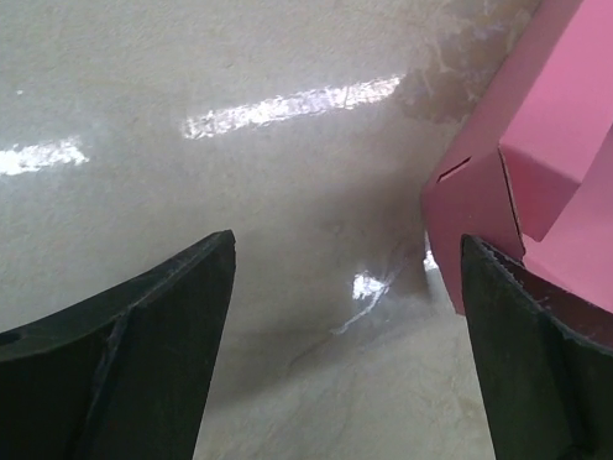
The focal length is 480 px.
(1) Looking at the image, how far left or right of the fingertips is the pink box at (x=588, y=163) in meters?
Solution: 0.062 to the right
